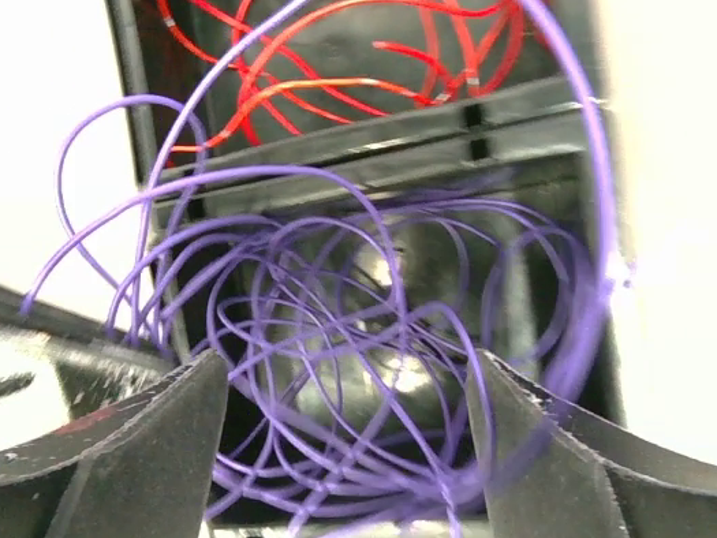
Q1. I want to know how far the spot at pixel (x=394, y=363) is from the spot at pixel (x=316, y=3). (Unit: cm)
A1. ~16.2 cm

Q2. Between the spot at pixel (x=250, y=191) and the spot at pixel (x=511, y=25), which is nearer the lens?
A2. The spot at pixel (x=250, y=191) is in front.

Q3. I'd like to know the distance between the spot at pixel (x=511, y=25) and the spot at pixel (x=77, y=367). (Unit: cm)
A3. roughly 19.9 cm

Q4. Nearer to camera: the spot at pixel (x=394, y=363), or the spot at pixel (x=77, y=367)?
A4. I'd say the spot at pixel (x=77, y=367).

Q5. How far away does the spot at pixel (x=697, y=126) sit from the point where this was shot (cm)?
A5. 20.5 cm or so.

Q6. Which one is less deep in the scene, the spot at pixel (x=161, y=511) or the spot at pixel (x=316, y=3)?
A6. Pretty sure it's the spot at pixel (x=161, y=511).

